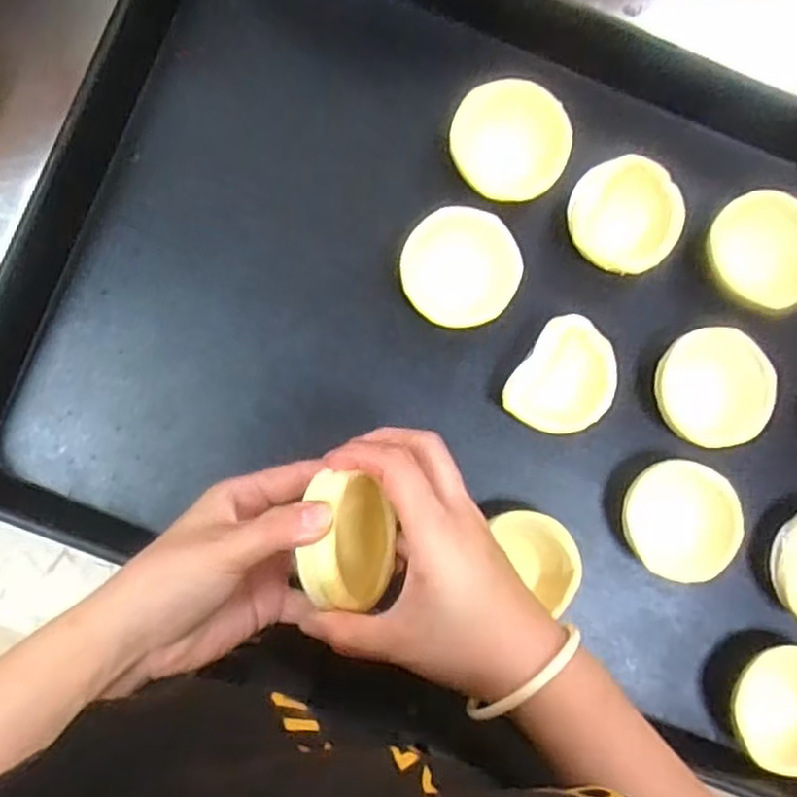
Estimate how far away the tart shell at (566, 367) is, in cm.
45.0
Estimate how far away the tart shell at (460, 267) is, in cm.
44.7
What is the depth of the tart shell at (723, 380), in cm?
44.8
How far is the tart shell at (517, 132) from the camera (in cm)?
45.5
